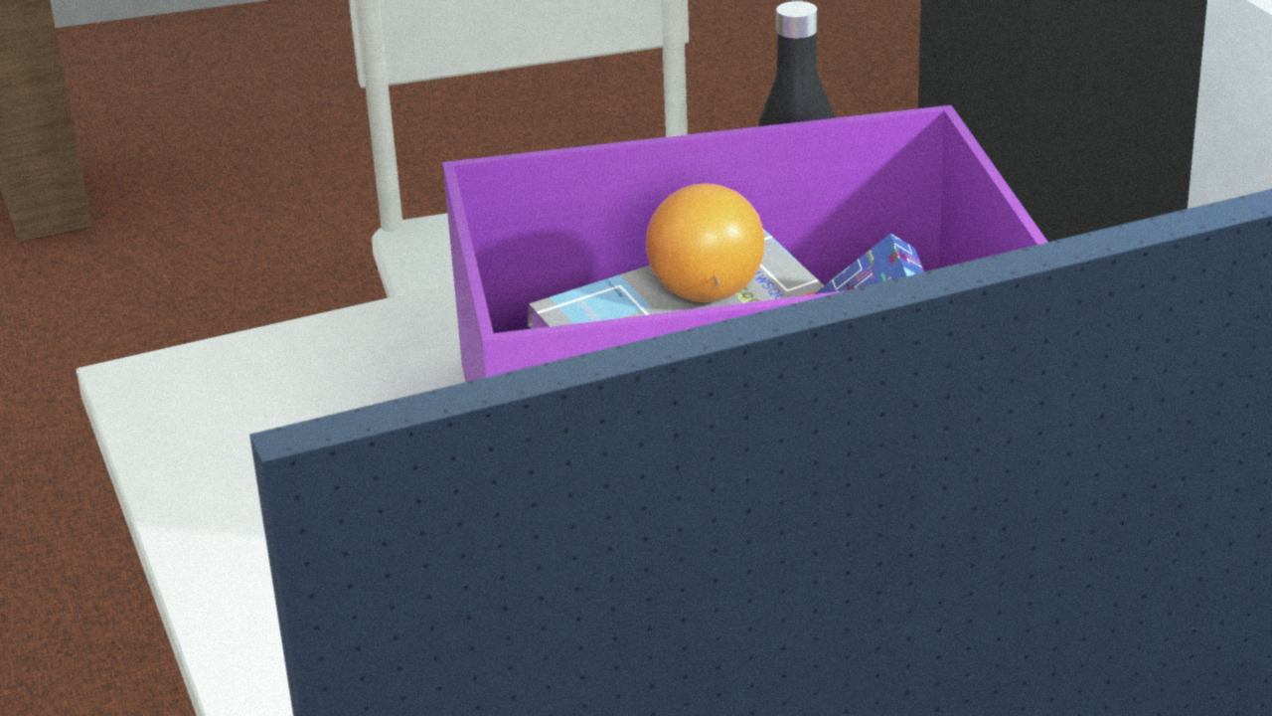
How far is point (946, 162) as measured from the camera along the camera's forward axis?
167.7cm

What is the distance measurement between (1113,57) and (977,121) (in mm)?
250

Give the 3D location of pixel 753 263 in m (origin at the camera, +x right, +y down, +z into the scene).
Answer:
(0.081, -0.065, 1.550)

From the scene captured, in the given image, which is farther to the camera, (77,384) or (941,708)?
(77,384)

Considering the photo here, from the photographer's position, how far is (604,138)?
4.145 metres

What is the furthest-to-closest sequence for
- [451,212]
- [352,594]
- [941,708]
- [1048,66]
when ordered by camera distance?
1. [1048,66]
2. [451,212]
3. [941,708]
4. [352,594]

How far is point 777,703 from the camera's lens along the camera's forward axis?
0.939 m

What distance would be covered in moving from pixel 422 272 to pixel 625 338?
4.525ft

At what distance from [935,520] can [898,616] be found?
47mm

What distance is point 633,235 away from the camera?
1674 millimetres

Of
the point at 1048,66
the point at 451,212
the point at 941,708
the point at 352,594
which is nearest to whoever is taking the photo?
the point at 352,594

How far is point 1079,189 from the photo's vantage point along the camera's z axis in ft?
11.580

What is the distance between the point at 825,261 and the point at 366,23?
3.816 ft

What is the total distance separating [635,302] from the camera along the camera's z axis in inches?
62.14

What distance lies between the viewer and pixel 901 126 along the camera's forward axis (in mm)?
1667

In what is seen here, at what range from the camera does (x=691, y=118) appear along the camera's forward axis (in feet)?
13.790

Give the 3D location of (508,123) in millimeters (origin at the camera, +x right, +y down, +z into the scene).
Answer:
(-239, -439, 4217)

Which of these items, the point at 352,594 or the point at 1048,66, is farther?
the point at 1048,66

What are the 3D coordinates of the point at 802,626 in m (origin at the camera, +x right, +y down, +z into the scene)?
(0.068, 0.110, 0.923)

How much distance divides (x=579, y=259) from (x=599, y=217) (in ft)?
0.121

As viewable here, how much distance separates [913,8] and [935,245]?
9.769 ft

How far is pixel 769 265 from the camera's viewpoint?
1624mm

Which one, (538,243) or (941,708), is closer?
(941,708)
